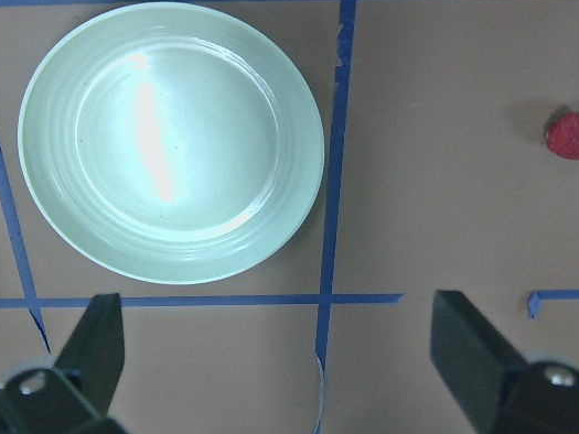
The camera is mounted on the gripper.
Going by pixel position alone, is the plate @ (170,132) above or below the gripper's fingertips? above
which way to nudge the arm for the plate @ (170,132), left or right left
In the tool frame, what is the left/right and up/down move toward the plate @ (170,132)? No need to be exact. 0.06 metres left, then 0.03 metres up
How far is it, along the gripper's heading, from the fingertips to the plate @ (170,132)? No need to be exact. 0.19 metres
